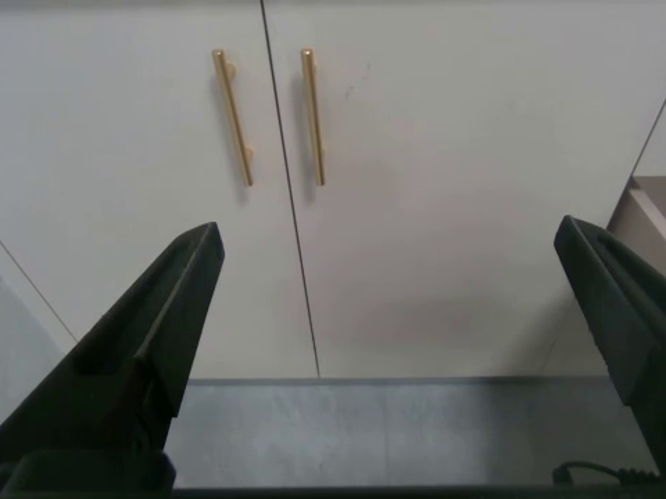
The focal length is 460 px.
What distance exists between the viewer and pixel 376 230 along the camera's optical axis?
21.78 inches

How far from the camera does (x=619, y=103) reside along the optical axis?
1.409 feet

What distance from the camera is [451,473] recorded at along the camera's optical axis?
29.53 inches

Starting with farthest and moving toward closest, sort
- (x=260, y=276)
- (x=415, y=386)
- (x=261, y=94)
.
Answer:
(x=415, y=386) → (x=260, y=276) → (x=261, y=94)

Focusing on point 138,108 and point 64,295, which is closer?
point 138,108

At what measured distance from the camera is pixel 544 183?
19.60 inches

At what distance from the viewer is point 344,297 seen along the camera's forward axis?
64.2 centimetres

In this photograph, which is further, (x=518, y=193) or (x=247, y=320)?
(x=247, y=320)

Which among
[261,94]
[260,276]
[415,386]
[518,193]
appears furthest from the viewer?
[415,386]

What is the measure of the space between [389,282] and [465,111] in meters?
0.26

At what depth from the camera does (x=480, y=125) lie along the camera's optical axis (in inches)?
17.70

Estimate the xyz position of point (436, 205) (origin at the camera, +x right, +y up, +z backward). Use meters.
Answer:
(0.121, 0.051, -0.523)

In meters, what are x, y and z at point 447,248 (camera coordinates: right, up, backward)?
(0.146, 0.001, -0.571)

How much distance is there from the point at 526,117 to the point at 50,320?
0.71 meters

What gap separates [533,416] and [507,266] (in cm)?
38.4

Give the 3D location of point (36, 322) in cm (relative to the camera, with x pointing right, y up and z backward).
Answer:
(-44.0, -10.9, -68.6)

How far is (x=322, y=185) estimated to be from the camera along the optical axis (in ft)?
1.60

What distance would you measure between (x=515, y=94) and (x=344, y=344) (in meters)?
0.45

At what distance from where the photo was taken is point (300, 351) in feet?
2.41

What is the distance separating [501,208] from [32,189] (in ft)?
1.77

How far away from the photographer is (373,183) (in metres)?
0.50

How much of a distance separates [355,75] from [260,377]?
55.1 cm

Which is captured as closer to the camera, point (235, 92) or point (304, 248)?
point (235, 92)
